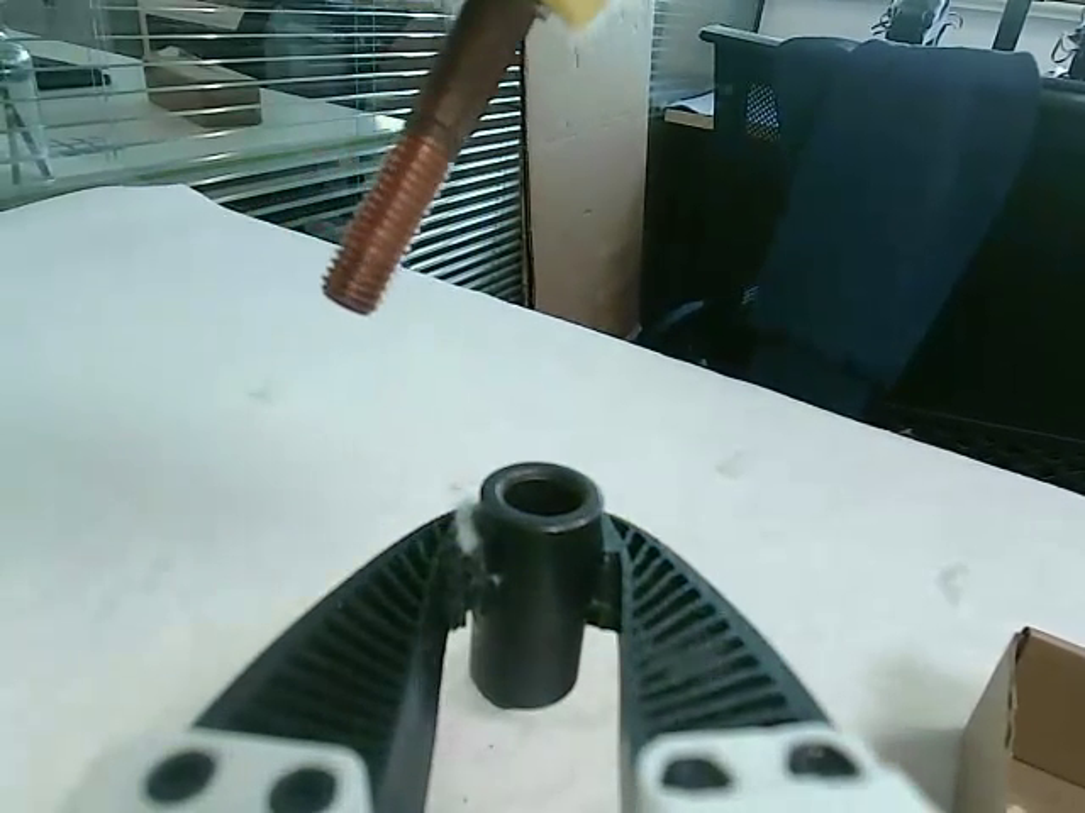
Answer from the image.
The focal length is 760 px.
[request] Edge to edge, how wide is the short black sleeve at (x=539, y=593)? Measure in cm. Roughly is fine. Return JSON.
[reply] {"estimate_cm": 2}
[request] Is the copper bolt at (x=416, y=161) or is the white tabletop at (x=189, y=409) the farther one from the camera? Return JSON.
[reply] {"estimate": "white tabletop"}
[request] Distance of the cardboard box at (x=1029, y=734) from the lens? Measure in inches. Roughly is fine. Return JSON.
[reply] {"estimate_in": 10}
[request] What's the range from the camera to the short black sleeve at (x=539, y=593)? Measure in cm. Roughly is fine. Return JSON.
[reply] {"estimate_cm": 12}
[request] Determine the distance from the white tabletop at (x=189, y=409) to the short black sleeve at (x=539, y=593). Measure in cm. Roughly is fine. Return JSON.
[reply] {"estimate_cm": 35}
